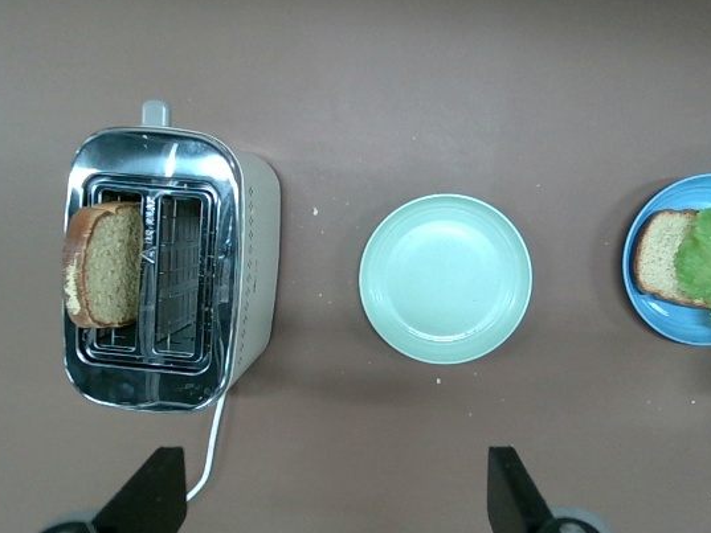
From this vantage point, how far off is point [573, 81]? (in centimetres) roughly 58 centimetres
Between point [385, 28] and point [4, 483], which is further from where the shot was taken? point [4, 483]
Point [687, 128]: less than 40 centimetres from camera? no
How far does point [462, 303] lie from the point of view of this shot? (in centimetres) roughly 61 centimetres
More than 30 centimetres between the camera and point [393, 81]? yes
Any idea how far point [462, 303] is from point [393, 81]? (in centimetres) roughly 27 centimetres
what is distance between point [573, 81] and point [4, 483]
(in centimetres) roughly 87 centimetres
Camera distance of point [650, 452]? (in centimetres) roughly 62 centimetres
